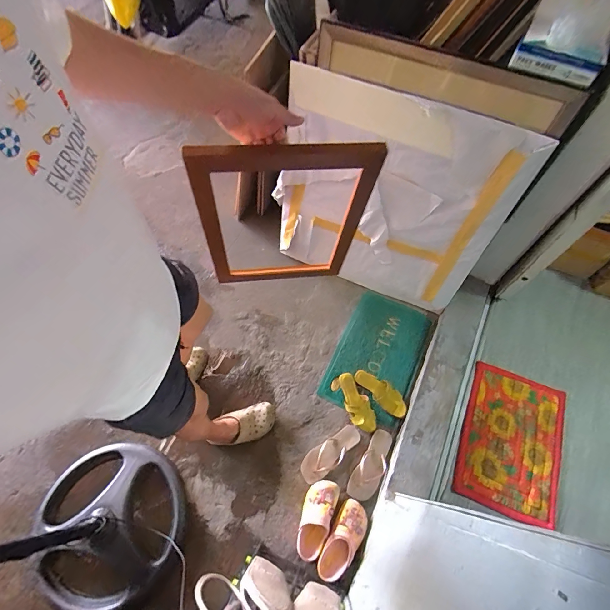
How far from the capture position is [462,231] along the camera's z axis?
113.0 cm

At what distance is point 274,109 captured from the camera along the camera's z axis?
0.52 m

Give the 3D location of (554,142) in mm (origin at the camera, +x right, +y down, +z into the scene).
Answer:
(627, -407, 862)

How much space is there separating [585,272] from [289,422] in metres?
1.44

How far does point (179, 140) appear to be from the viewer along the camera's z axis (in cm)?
197.3

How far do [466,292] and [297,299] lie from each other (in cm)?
69.9

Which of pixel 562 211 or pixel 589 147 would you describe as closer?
pixel 589 147

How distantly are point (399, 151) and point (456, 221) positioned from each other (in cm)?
28.9

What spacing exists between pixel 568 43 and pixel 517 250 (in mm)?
663

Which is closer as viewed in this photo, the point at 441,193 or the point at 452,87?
the point at 452,87

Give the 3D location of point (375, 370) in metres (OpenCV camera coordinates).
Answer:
(0.272, 0.252, 1.328)

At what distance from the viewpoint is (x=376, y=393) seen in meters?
1.28

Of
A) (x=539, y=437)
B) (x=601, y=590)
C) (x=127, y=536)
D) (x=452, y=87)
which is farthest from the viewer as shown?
(x=539, y=437)

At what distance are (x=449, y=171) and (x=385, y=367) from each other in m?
0.72

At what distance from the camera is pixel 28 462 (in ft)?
4.00

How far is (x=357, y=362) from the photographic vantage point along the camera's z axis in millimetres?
1346

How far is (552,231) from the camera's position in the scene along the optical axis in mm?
1154

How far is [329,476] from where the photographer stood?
45.80 inches

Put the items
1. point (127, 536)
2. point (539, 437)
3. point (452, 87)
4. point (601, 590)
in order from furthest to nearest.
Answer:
point (539, 437)
point (127, 536)
point (452, 87)
point (601, 590)

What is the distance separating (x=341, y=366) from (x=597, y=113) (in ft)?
3.40

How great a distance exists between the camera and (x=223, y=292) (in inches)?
60.93

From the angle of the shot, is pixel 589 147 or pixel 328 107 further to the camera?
pixel 328 107

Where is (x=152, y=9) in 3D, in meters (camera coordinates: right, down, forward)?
(-0.947, -1.827, 2.124)
